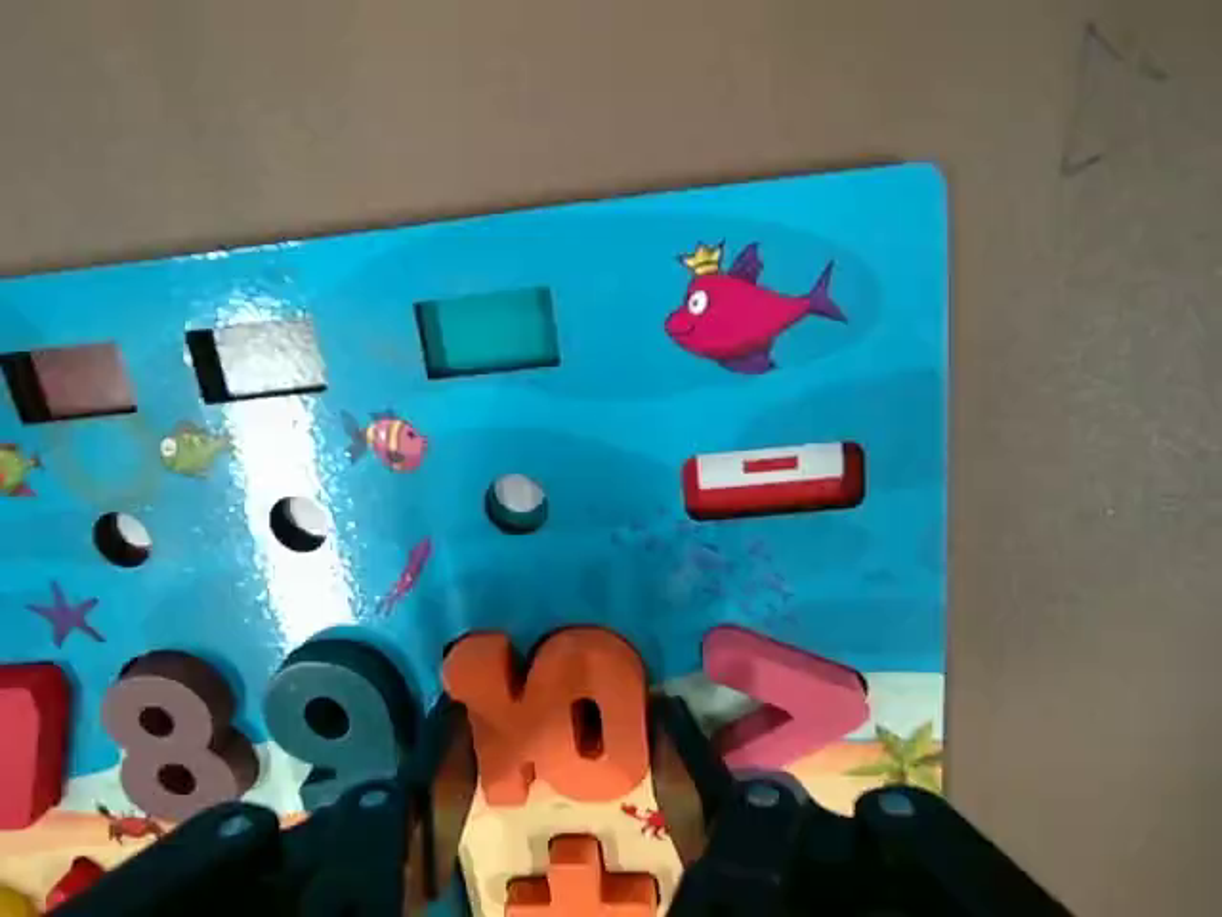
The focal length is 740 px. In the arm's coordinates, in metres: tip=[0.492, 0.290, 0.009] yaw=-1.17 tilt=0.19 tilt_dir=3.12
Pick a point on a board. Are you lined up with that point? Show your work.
Board: at (573, 268)
Where the gripper would land: (572, 720)
Offset right in the image ~ 0.002 m
Offset up in the image ~ 0.092 m
Image right, in the arm's axes = (cos(yaw), sin(yaw)) = (cos(-1.17), sin(-1.17)) = (0.390, -0.921)
Image up, in the arm's axes = (-sin(yaw), cos(yaw)) = (0.921, 0.390)
Move = offset right * image right + offset up * image up = 0.002 * (0.390, -0.921) + 0.092 * (0.921, 0.390) = (0.086, 0.034) m
Target = tip + move = (0.492, 0.290) + (0.086, 0.034) = (0.578, 0.324) m
Length of the move = sqrt(0.086**2 + 0.034**2) = 0.092 m
Lined up (within 0.02 m)? 0.092 >= 0.02, so no
